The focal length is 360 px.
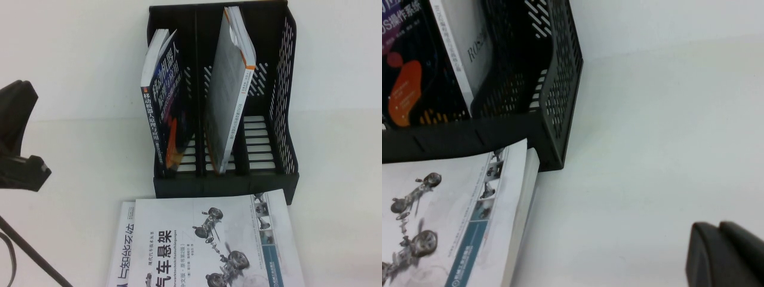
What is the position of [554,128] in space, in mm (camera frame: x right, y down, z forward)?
(-16, -23, 424)

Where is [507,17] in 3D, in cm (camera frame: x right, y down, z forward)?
(-9.1, -19.5, 54.3)

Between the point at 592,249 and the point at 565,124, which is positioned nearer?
the point at 592,249

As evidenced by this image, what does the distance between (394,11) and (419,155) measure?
0.655 ft

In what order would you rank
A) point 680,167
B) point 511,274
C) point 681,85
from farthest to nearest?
point 681,85 → point 680,167 → point 511,274

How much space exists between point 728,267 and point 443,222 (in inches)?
13.22

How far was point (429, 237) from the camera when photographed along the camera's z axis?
0.363m

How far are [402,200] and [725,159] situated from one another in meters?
0.366

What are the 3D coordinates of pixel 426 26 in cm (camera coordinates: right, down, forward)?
(-20.1, -17.3, 51.5)

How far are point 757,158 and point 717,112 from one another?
0.087 m

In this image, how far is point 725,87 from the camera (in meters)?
0.487

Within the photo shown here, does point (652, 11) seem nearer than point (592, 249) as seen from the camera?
No

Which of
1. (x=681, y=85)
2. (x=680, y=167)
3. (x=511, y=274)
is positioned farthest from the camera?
(x=681, y=85)

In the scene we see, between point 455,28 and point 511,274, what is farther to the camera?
point 455,28

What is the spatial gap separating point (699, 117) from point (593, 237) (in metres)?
0.212

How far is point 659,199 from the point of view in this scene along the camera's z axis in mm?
376

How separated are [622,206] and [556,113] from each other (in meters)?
0.140

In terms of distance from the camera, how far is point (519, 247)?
0.369 metres

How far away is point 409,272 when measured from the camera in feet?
1.106

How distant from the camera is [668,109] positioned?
479 mm

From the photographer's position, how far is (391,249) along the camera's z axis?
0.363m

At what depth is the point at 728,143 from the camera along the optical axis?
0.414 meters

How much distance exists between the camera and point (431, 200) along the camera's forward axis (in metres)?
0.403
